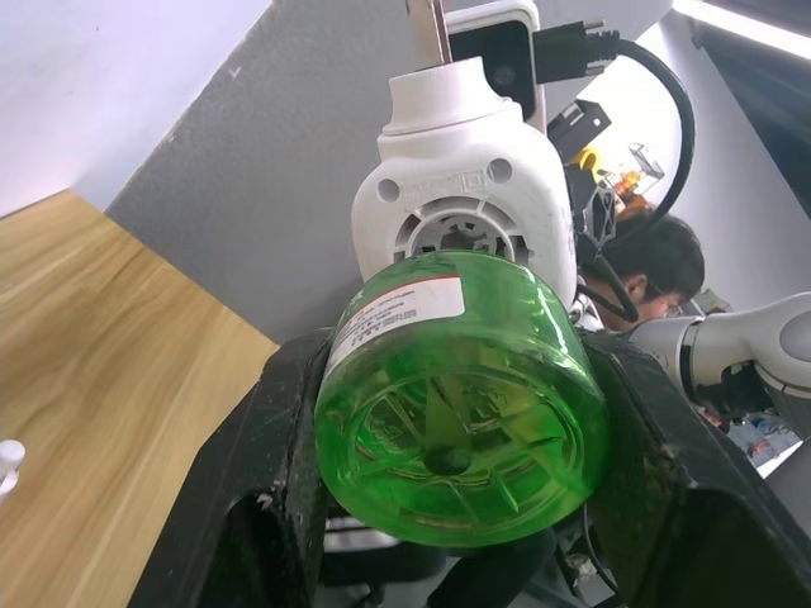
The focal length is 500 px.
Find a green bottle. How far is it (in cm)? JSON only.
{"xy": [463, 418], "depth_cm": 7.0}
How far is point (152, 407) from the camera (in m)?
0.388
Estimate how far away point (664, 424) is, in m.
0.061
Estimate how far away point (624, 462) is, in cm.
6.7
